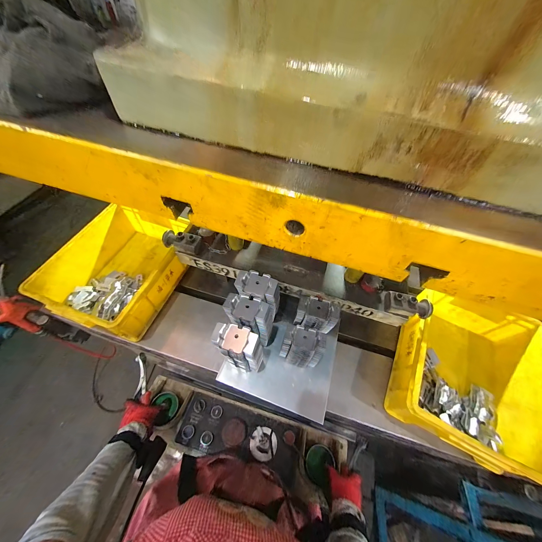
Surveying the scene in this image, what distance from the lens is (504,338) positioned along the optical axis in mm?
608

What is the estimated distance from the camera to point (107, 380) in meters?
1.445

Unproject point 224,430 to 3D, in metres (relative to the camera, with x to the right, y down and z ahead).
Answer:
(-0.122, 0.414, 0.594)

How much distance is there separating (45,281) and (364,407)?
825mm

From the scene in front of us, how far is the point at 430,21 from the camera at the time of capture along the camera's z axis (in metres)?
0.162

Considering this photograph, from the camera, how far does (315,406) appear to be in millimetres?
535

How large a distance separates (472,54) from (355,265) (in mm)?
192

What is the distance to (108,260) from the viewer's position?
2.308 ft

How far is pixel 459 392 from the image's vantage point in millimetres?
568

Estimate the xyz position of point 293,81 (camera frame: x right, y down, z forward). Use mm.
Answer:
(19, -167, 201)

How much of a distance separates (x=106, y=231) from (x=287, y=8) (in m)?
0.708

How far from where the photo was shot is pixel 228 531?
8.51 inches

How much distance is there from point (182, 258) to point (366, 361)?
55.7 cm

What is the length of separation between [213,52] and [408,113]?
17.9 centimetres

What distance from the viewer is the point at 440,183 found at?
0.738ft

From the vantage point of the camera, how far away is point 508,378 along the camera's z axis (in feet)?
1.844

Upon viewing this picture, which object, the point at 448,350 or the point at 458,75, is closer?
the point at 458,75

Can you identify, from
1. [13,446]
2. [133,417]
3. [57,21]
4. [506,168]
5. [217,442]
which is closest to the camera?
[506,168]

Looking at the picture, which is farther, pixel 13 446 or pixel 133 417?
pixel 13 446

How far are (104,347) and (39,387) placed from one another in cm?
38.1

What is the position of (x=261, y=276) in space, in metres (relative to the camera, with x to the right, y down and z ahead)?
(-0.021, 0.013, 0.507)

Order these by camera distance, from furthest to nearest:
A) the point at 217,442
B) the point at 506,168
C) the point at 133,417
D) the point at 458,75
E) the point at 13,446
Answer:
1. the point at 13,446
2. the point at 217,442
3. the point at 133,417
4. the point at 506,168
5. the point at 458,75

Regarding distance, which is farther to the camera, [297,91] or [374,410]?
[374,410]
